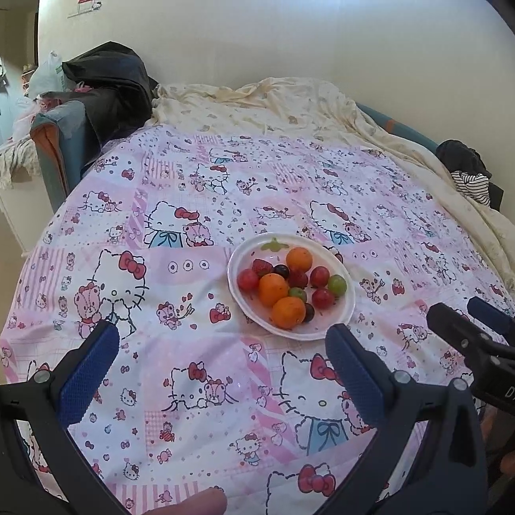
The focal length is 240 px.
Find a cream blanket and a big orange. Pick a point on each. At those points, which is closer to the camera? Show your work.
Cream blanket: pixel (306, 108), depth ≈ 119.7 cm
Big orange: pixel (273, 287), depth ≈ 31.0 cm
Depths: 31.0 < 119.7
Closer: big orange
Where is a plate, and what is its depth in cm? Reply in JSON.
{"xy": [249, 251], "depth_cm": 38.3}
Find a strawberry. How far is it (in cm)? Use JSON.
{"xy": [260, 267], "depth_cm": 34.6}
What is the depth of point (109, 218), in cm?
37.2
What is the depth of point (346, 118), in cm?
113.1
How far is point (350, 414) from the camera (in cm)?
19.8
